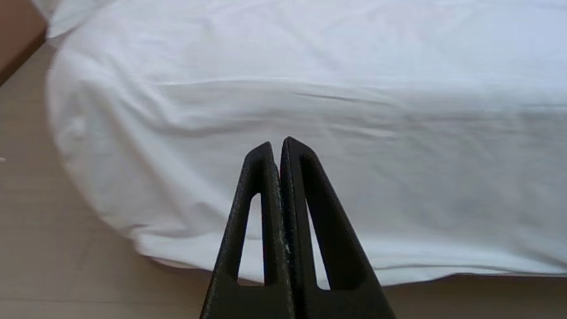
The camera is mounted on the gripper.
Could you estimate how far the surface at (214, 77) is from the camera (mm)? 461 millimeters
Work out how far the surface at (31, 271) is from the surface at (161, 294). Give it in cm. 29.6 centimeters
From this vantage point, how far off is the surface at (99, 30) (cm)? 48.9 centimeters
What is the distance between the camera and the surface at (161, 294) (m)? 0.845 meters
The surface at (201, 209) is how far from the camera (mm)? 513 millimeters
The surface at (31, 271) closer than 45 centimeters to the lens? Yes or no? no
